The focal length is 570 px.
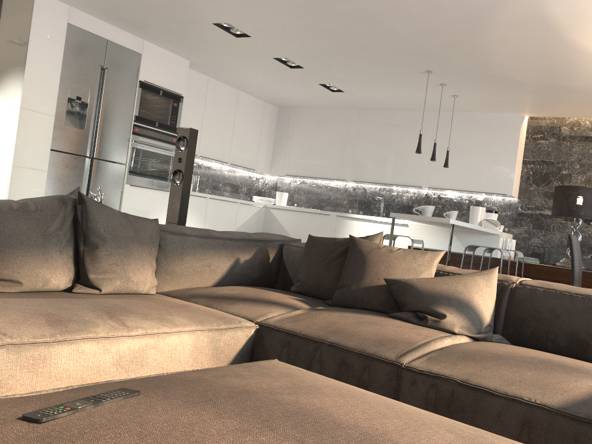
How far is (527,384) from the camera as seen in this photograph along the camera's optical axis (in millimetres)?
1614

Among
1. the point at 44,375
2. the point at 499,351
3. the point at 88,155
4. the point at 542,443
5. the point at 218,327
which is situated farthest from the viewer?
the point at 88,155

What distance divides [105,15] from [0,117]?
1.34 m

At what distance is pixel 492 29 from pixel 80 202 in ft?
11.4

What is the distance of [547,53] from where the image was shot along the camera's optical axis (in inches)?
185

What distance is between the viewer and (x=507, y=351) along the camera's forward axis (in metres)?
1.91

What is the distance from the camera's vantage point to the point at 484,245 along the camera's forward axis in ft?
21.8

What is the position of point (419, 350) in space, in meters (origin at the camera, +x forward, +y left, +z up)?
(1.91, -0.42, -0.44)

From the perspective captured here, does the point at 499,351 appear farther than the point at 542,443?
Yes

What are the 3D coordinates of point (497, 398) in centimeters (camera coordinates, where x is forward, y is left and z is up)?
(158, -57, -50)

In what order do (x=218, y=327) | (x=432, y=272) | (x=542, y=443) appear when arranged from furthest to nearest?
(x=432, y=272) → (x=218, y=327) → (x=542, y=443)

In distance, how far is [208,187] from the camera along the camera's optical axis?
8.22 meters

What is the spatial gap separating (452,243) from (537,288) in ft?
15.2

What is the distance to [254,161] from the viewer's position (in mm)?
8504

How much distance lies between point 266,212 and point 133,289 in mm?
6048

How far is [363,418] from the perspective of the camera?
107cm

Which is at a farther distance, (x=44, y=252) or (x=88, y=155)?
(x=88, y=155)

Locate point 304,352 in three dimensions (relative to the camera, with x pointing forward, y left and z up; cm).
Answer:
(206, -3, -47)

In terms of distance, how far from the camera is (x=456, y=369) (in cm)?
174

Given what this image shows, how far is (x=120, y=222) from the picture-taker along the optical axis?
237cm

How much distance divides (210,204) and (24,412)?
255 inches

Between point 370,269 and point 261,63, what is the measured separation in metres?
4.40

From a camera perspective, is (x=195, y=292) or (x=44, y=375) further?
(x=195, y=292)
